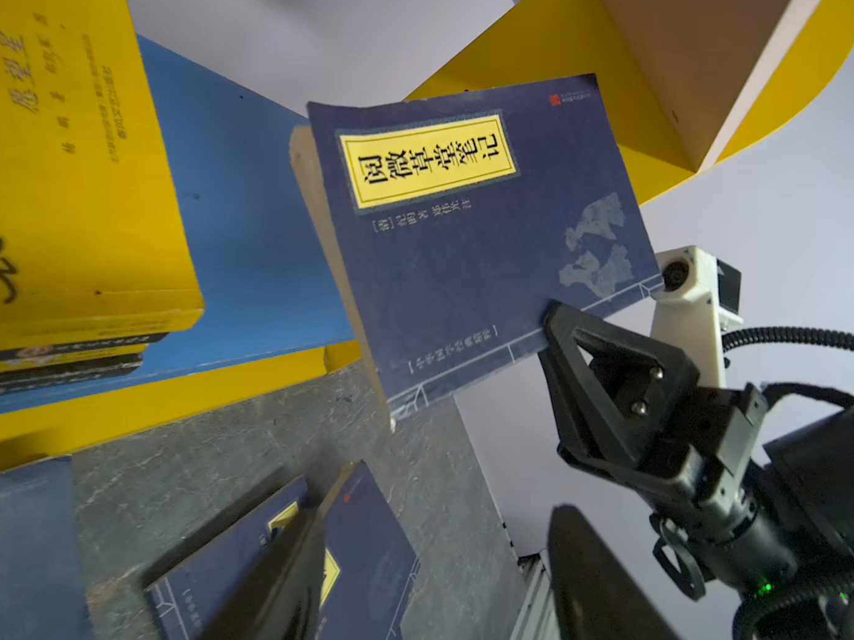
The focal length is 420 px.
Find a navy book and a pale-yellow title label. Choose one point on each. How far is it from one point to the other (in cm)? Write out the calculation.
Navy book: at (468, 196), depth ~ 18.7 cm
Pale-yellow title label: at (415, 162), depth ~ 17.9 cm
Offset in the image plane ~ 2.6 cm
Depth offset = 18.7 - 17.9 = 0.8 cm
Straight-line distance = sqrt(offset in the image plane**2 + depth offset**2) = sqrt(2.6**2 + 0.8**2) = 2.7 cm
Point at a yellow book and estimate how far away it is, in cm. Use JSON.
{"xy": [8, 227], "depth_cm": 11.3}
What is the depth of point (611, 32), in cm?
33.7
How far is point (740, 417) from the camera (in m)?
0.176
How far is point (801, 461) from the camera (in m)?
0.203
